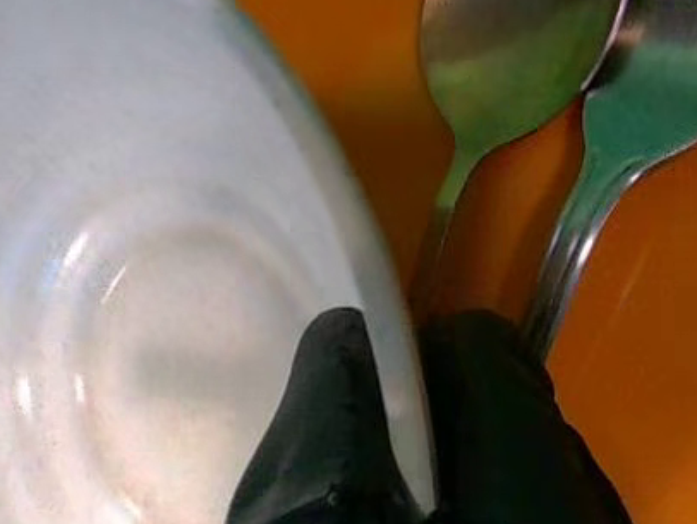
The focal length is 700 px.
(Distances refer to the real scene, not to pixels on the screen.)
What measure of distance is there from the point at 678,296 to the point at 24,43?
11.5 centimetres

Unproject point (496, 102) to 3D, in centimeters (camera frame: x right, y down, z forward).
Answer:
(2.3, -2.5, 10.9)

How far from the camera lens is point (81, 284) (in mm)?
151

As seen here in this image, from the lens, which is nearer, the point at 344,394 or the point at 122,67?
the point at 344,394

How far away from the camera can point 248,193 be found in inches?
4.78

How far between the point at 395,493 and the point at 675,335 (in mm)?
54

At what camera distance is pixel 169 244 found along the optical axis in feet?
0.46

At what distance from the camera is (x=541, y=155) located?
106mm

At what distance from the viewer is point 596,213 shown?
98 mm

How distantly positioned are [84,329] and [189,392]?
0.03 m

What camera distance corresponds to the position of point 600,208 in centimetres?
9.8

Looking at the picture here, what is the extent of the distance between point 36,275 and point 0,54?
0.05 meters

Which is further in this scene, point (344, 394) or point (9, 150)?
point (9, 150)

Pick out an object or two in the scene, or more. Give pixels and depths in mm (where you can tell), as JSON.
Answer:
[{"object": "spoon", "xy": [515, 11]}, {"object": "fork", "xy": [689, 38], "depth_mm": 95}]

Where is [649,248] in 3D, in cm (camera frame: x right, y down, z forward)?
(4.2, -0.2, 9.8)

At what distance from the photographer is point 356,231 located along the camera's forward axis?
0.07m

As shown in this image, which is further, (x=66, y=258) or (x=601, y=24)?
(x=66, y=258)

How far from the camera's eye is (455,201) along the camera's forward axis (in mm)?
111
